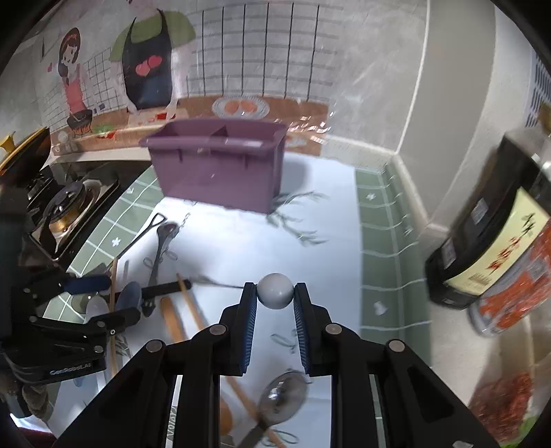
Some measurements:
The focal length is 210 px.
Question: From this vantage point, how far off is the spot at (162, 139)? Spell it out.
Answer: twenty-two centimetres

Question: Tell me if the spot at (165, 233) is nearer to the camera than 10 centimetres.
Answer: no

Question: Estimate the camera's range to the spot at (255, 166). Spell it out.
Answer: twenty-three centimetres

